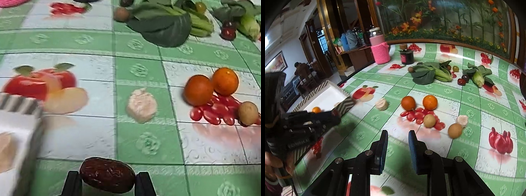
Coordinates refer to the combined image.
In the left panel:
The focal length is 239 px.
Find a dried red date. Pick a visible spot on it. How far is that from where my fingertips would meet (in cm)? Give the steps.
Where the fingertips would meet: at (106, 185), depth ~ 13.1 cm
Dried red date: at (107, 180), depth ~ 11.5 cm
Forward = object depth - fingertip depth = 11.5 - 13.1 = -1.6 cm
Right of the fingertips ~ 0.0 cm
Down from the fingertips ~ -0.7 cm
Distance = sqrt(forward**2 + right**2 + down**2) = sqrt((-1.6)**2 + 0.0**2 + (-0.7)**2) = 1.7 cm
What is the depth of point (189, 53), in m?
0.296
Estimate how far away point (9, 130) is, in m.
0.193
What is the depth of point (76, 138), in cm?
20.3
